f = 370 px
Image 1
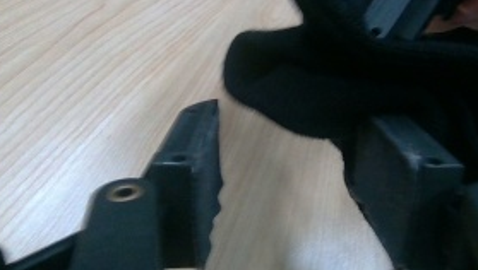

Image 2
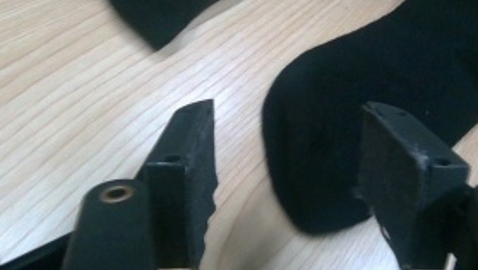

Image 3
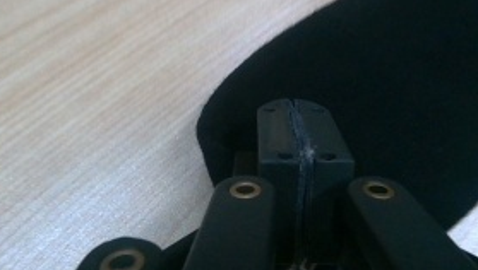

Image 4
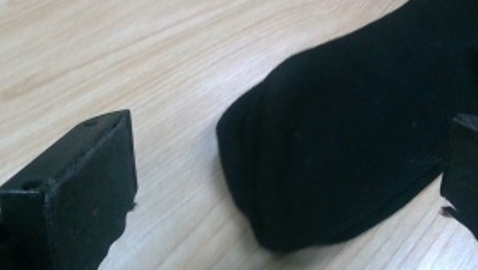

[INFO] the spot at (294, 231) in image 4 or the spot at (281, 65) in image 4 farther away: spot at (281, 65) in image 4
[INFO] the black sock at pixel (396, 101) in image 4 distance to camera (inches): 7
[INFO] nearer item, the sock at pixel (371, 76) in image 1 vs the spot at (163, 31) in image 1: sock at pixel (371, 76) in image 1
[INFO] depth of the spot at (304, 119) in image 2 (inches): 6
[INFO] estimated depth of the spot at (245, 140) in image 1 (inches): 9
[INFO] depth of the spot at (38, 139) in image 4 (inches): 6
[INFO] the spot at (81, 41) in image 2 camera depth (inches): 7
